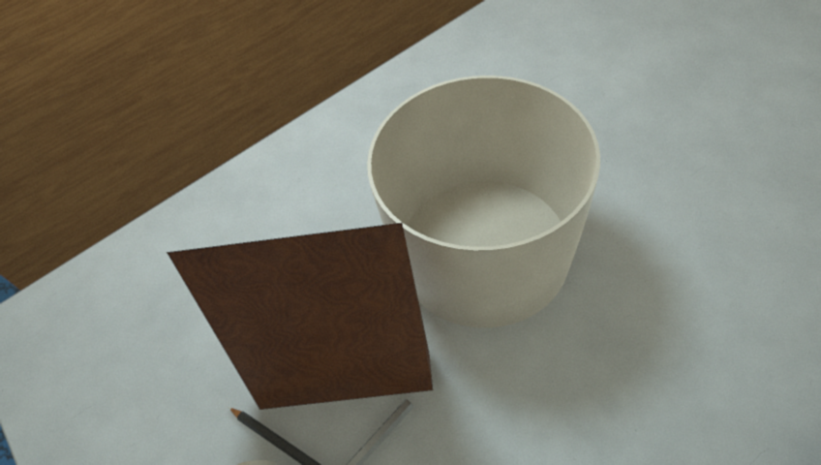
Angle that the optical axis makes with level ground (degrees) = 55
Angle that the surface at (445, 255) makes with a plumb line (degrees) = 2
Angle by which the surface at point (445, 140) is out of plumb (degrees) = 4
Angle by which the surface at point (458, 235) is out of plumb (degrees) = 90
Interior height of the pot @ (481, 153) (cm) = 12.2
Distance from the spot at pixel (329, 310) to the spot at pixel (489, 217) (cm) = 21.1
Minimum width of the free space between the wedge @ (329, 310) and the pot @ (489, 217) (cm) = 2.4
